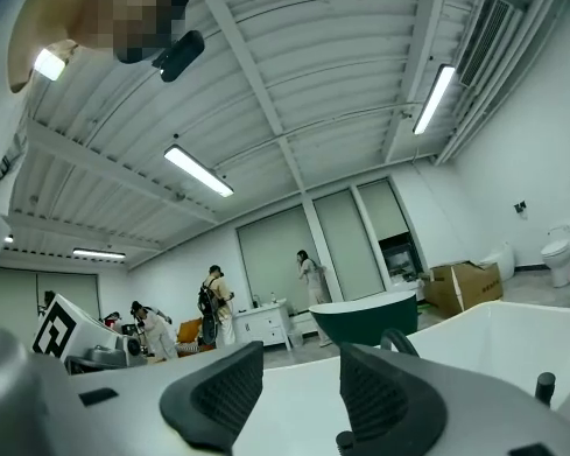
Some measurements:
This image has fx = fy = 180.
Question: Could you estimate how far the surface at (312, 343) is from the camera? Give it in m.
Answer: About 2.44m.

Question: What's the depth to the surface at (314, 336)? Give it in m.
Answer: About 2.76m.

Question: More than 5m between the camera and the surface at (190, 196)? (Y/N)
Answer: N.

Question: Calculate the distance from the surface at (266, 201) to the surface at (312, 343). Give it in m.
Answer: About 2.78m.

